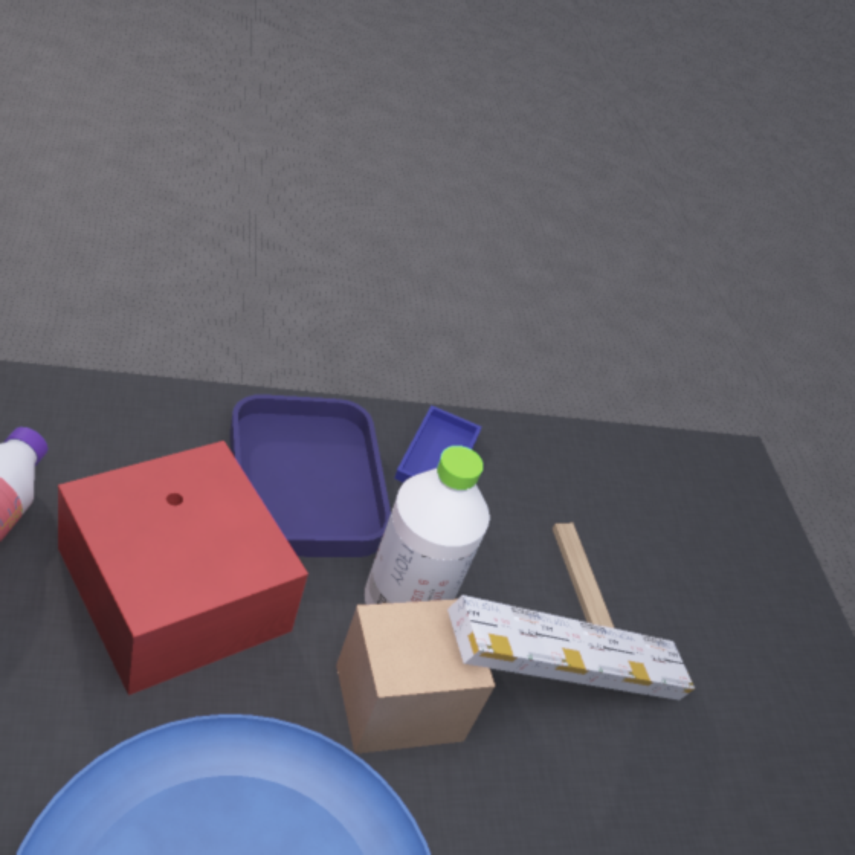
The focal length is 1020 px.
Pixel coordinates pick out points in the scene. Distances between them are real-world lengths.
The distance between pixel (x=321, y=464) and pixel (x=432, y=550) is 20.7 centimetres.
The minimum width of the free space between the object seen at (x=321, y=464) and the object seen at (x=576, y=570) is 15.7 centimetres.
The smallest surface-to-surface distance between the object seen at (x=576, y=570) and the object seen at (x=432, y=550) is 11.8 centimetres.
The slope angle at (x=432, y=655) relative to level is 0 degrees.
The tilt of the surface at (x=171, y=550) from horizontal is 0 degrees.
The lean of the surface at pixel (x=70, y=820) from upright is 63 degrees.
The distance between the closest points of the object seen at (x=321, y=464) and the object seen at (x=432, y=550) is 1.6 centimetres.
